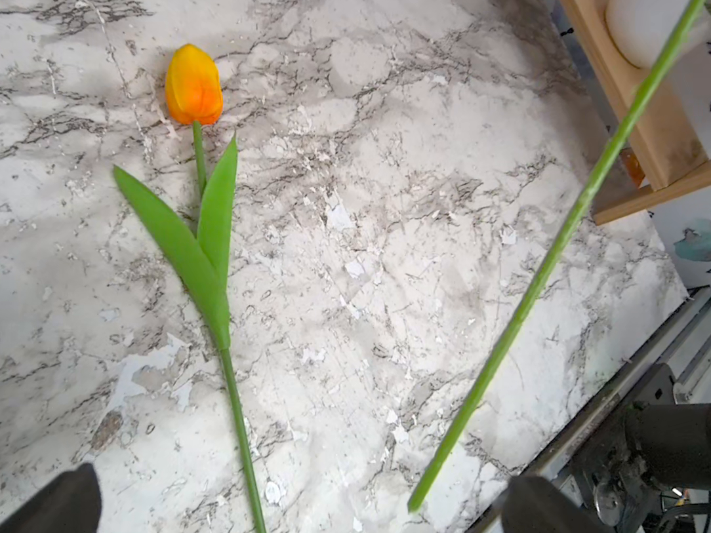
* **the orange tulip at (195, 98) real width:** 3 cm
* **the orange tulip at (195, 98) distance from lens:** 25 cm
